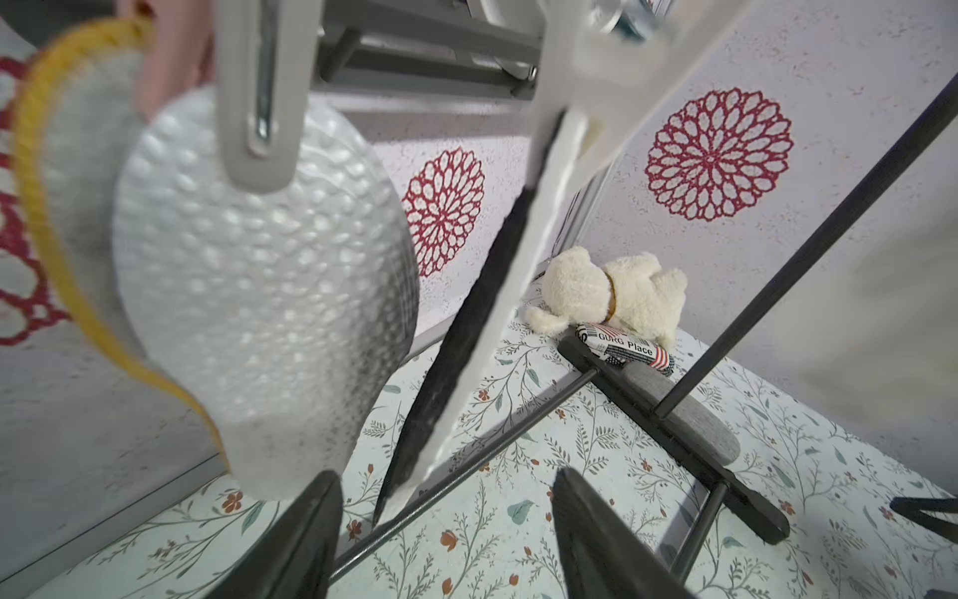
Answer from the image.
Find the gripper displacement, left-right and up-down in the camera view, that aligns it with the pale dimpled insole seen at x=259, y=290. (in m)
I'd say 0.048 m left and 0.052 m up.
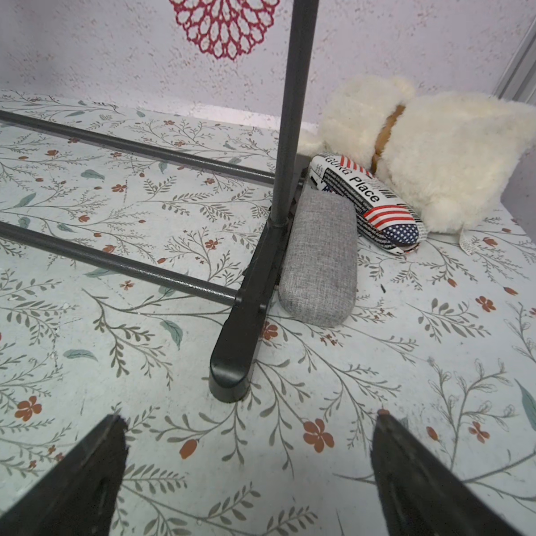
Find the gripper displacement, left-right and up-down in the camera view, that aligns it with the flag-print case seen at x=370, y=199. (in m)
I'd say 0.126 m right and 0.002 m up.
